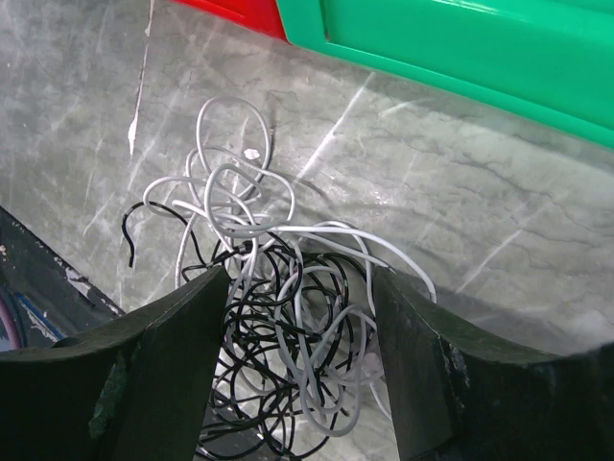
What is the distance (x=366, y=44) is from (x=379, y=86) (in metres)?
0.035

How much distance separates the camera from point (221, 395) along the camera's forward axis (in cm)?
21.2

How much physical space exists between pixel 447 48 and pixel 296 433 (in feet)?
0.591

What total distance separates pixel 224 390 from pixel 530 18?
211 millimetres

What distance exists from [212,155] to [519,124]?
13.4 cm

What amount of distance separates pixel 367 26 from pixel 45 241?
29.7 centimetres

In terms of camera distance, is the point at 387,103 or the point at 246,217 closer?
the point at 387,103

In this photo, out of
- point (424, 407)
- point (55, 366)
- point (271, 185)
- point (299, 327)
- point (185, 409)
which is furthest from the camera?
point (271, 185)

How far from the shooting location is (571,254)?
0.117m

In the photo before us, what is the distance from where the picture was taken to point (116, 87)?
0.216 m

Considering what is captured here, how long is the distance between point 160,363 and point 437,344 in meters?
0.060

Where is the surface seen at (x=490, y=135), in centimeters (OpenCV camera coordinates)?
(5.8, -3.1, 12.4)

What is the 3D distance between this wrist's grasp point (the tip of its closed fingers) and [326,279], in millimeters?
16

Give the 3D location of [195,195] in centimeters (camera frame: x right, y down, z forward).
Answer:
(-6.2, -1.7, 19.4)

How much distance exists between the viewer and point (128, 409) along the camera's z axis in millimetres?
70

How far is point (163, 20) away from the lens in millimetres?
189

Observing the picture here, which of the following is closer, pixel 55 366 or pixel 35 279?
pixel 55 366

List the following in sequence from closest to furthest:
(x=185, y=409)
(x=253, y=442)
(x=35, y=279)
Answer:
(x=185, y=409) < (x=253, y=442) < (x=35, y=279)

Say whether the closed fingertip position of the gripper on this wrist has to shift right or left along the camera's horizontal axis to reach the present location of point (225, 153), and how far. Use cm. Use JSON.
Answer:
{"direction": "left", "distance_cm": 3.8}

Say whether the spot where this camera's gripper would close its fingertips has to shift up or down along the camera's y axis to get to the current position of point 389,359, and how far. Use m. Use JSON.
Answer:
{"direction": "down", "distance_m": 0.022}

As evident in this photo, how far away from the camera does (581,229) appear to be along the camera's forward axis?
0.377 ft

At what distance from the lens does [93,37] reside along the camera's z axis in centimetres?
21.9

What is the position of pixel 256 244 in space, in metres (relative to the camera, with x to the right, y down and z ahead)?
(-0.023, 0.006, 0.152)

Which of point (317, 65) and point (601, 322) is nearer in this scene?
point (601, 322)

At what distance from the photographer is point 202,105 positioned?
185 millimetres

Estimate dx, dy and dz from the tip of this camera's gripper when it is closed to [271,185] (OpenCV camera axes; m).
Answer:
(-0.014, -0.038, 0.022)

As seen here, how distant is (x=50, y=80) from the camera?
0.249m
